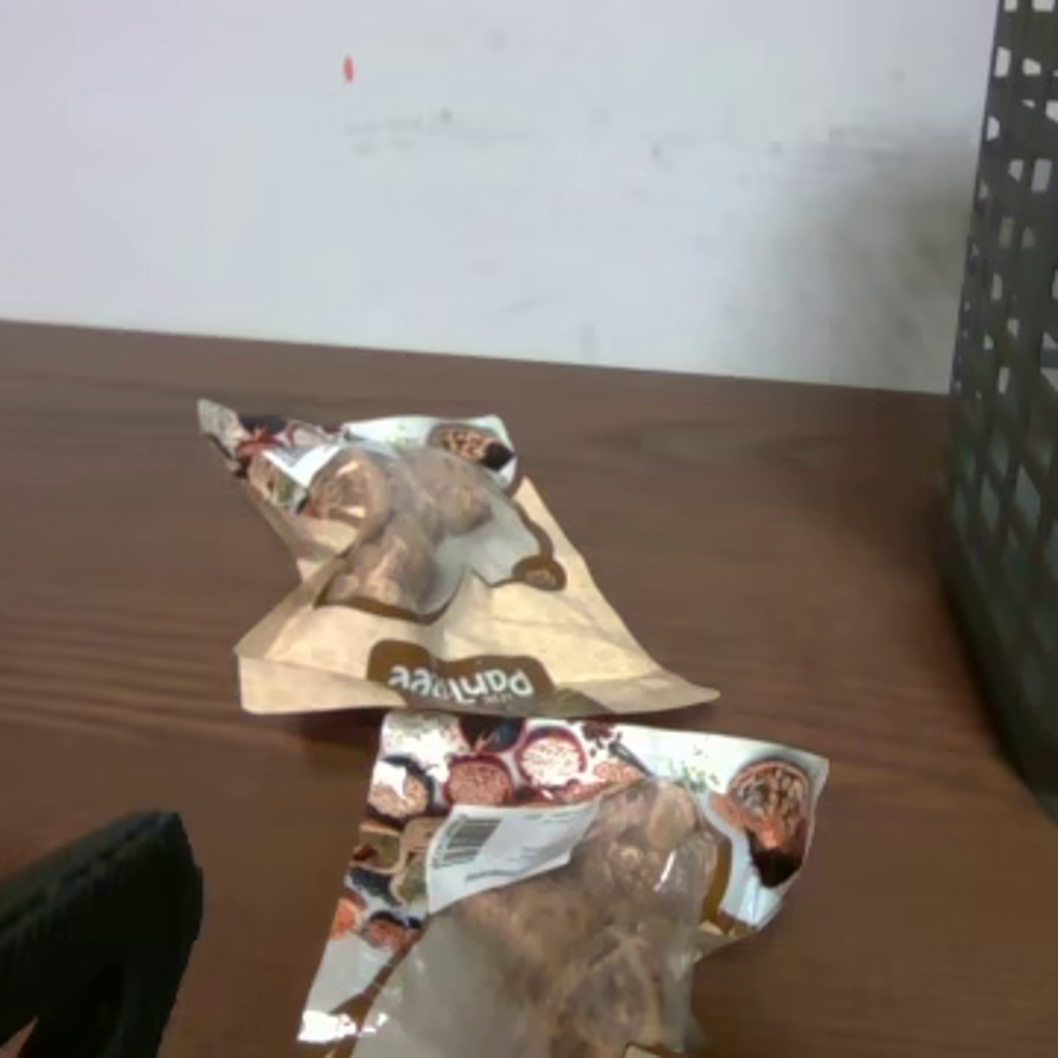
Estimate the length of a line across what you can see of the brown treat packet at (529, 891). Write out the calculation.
True span: about 12.0 cm
Opposite edges: (347, 882), (778, 905)
Span in pixels = sqrt((778 - 347)^2 + (905 - 882)^2) = 432 px
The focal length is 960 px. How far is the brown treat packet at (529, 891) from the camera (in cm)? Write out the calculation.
Depth = focal length * true span / span in pixels = 960 * 12.0 / 432 = 26.7 cm
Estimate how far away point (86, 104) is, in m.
0.55
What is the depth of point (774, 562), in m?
0.44
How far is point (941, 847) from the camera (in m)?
0.31
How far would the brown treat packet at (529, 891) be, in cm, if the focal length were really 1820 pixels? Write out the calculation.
Depth = focal length * true span / span in pixels = 1820 * 12.0 / 432 = 50.6 cm
